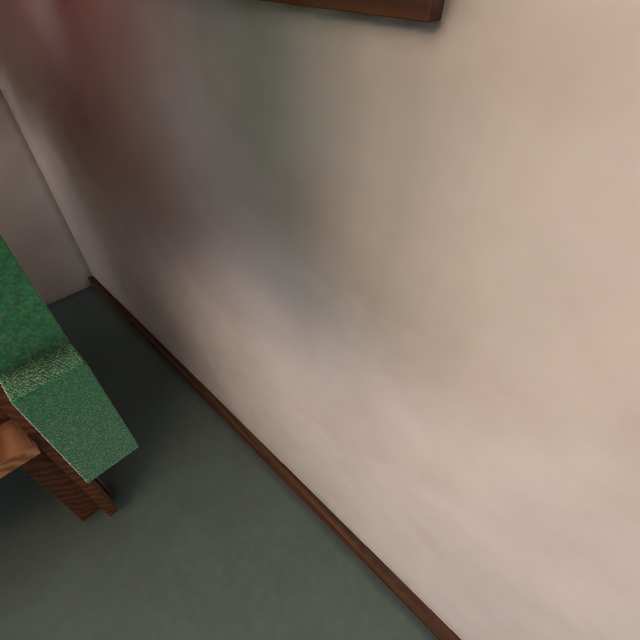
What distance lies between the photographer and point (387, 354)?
2.967ft

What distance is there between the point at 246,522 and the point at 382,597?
0.684m

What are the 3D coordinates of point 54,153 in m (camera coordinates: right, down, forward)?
(-1.409, -0.884, 2.042)

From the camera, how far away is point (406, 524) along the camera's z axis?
51.33 inches

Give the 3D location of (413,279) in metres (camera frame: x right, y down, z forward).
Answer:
(0.178, -0.077, 0.731)

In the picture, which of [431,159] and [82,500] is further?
[82,500]

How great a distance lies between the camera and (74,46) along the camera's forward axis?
123.9cm

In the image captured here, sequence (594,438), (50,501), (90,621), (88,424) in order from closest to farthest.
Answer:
(88,424), (594,438), (90,621), (50,501)

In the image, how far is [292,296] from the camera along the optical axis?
42.27 inches

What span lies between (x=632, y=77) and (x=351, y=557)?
1900 mm

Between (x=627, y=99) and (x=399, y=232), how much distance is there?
353mm

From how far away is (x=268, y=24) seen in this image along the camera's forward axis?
2.196 feet

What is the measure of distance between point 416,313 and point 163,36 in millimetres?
859

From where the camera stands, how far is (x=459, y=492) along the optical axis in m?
0.984

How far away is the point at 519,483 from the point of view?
81.1 centimetres

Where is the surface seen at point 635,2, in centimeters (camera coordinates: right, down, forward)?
(29.8, -30.0, 36.4)

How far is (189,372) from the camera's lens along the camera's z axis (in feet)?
7.807

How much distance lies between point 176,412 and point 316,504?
3.261 ft

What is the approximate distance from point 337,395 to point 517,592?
705mm

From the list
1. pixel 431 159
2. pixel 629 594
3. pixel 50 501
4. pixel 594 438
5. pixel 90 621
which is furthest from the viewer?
pixel 50 501

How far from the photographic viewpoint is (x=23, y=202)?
2.485 metres

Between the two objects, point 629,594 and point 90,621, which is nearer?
point 629,594
